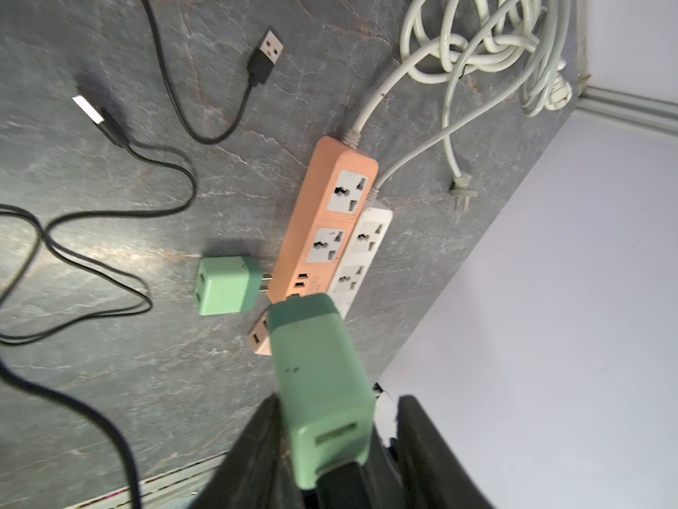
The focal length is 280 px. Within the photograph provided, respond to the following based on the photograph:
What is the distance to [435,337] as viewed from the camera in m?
0.655

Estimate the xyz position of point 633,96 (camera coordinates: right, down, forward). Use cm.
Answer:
(49.4, -24.9, 48.6)

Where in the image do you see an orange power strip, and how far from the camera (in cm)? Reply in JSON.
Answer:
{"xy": [333, 219], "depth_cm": 24.8}

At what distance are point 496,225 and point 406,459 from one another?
0.624 meters

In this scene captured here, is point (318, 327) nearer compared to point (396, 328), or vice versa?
point (318, 327)

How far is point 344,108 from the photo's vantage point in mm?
232

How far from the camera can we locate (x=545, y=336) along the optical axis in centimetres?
54.2

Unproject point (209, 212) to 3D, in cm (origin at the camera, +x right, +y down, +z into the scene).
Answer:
(-9.7, -2.9, 21.1)

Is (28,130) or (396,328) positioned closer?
(28,130)

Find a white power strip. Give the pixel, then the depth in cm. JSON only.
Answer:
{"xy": [365, 247], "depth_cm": 30.0}

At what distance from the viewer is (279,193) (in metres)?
0.238

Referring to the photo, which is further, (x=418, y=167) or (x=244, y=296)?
(x=418, y=167)

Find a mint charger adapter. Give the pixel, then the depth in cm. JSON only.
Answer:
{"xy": [319, 361], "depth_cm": 8.0}

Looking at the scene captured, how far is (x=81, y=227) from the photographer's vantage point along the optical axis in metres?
0.169

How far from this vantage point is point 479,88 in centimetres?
32.0

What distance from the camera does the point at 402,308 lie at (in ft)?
1.744

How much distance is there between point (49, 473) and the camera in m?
0.254

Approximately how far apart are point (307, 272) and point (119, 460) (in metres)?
0.277

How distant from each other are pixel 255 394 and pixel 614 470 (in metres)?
0.584

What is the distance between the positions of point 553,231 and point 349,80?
519mm
